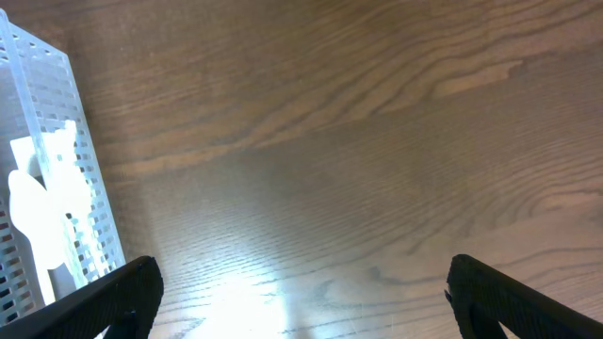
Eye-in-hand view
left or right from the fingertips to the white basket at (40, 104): Left.
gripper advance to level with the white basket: 206 mm.
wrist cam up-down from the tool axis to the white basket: 9 mm up.
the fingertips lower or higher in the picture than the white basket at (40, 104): Lower.
